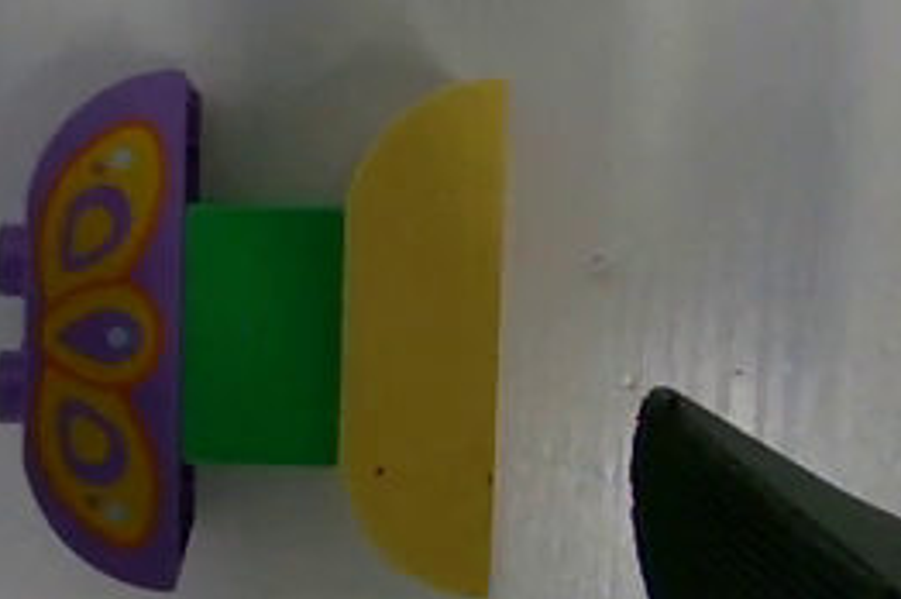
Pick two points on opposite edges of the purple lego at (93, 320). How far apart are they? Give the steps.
Real span ≈ 5.6 cm
Endpoints: (89, 558), (98, 93)
Span in pixels = √((98 − 89)² + (558 − 93)²) = 465 px
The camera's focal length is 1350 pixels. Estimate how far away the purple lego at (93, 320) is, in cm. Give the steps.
Distance from the camera = focal length × real span / span in pixels = 1350 × 5.6 / 465 = 16.3 cm
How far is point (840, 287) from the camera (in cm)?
19.4
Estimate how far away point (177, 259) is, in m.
0.162
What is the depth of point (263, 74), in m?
0.192
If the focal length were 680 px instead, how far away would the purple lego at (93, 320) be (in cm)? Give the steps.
Distance from the camera = focal length × real span / span in pixels = 680 × 5.6 / 465 = 8.2 cm
